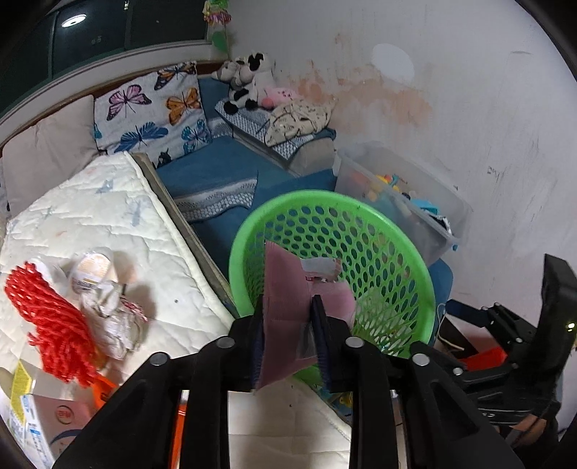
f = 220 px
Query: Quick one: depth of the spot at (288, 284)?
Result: 0.109 meters
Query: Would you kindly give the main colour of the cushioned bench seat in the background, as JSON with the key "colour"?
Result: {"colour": "blue"}
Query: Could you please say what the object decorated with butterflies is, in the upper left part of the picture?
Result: It is a pillow with a butterfly print.
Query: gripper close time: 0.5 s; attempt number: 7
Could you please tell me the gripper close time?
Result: 0.5 s
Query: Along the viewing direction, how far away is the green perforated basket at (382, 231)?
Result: 0.333 meters
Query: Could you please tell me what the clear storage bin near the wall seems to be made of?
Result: It seems to be made of transparent plastic.
